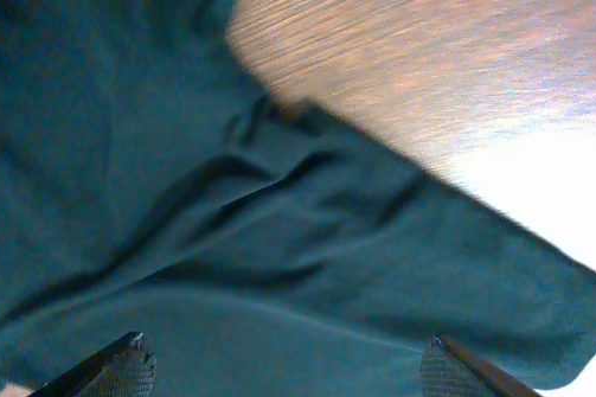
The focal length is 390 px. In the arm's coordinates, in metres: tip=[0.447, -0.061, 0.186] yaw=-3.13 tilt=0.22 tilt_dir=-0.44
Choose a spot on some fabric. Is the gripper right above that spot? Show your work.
Fabric: pixel (206, 238)
Spot straight below the gripper: (341, 175)
Error right in the image: about -0.107 m
Error up in the image: about -0.059 m
Image right, in the arm's axes = (cos(yaw), sin(yaw)) = (cos(-3.13), sin(-3.13)) = (-1.000, -0.012)
Image up, in the arm's axes = (-sin(yaw), cos(yaw)) = (0.012, -1.000)
Move = error right * image right + error up * image up = -0.107 * (-1.000, -0.012) + (-0.059) * (0.012, -1.000) = (0.106, 0.060) m
Target = tip + move = (0.447, -0.061) + (0.106, 0.060) = (0.553, -0.001) m
Length of the move = sqrt(0.106^2 + 0.060^2) = 0.122 m
Lined up (within 0.02 m)? 0.122 >= 0.02, so no
